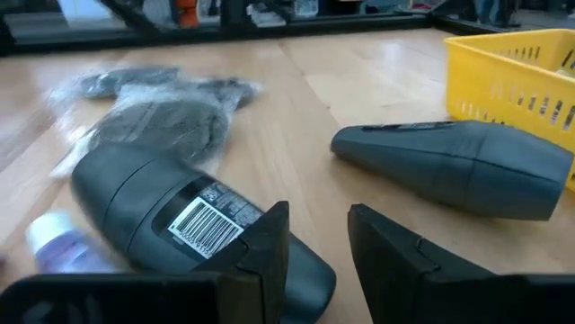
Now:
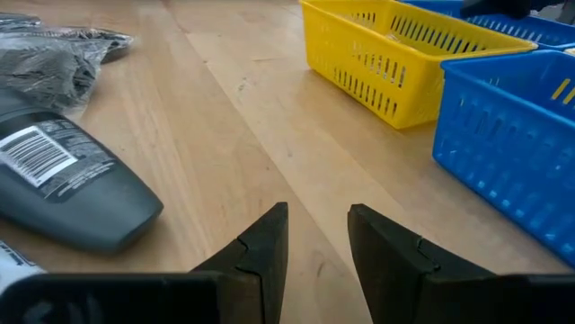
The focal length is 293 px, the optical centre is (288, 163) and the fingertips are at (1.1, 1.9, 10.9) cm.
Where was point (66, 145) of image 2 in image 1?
[230, 214]
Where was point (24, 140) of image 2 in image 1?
[195, 215]
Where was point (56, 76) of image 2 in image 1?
[195, 130]
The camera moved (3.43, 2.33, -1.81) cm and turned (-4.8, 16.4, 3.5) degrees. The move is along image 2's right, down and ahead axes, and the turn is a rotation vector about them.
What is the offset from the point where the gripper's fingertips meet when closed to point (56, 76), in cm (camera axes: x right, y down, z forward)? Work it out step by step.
Same point in image 1: (195, 130)
Lens distortion: small, but there's too little parallax to triangulate reliably
Depth ~ 19.1 cm
Right of the camera ~ -15.4 cm
Down from the camera ~ -5.7 cm
Offset = (right, down, depth) - fingertips = (-15.4, -5.7, 19.1) - (1.1, 1.9, 10.9) = (-16.5, -7.6, 8.2) cm
Between the fingers? no
